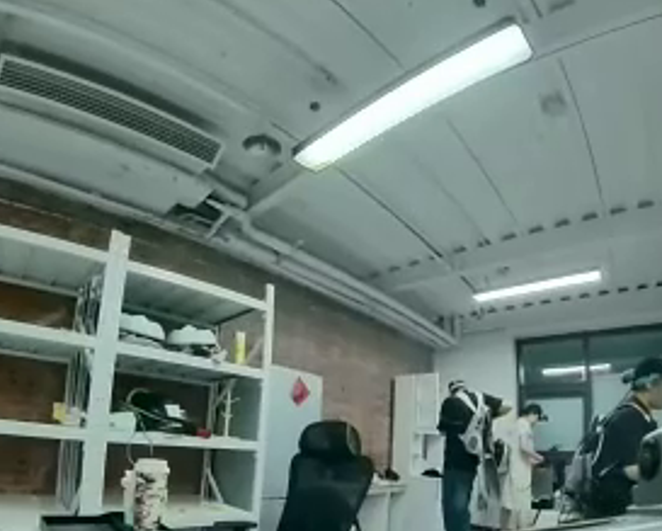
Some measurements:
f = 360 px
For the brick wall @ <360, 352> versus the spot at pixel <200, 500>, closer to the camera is the spot at pixel <200, 500>.
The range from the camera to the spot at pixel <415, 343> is seventeen feet.
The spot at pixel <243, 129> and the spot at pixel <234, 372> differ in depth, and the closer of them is the spot at pixel <234, 372>.
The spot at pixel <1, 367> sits five feet from the camera.
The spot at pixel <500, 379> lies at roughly sixteen feet from the camera.
